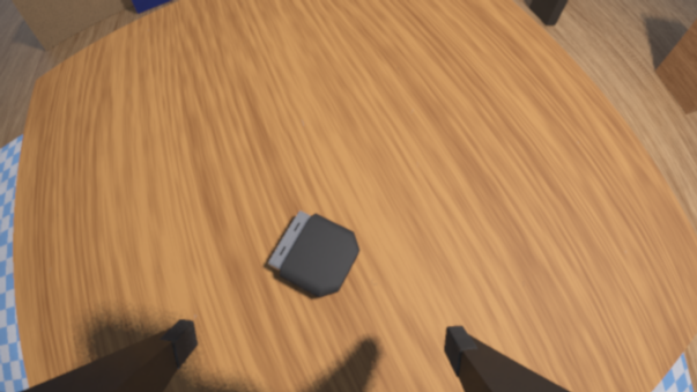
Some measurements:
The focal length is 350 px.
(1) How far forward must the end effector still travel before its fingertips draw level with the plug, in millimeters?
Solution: 45 mm forward.
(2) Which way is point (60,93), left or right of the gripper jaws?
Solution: Left, that's it.
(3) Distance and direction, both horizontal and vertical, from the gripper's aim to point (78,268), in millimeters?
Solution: Go 146 mm to the left and 2 mm up.
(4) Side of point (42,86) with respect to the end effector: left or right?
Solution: Left, that's it.
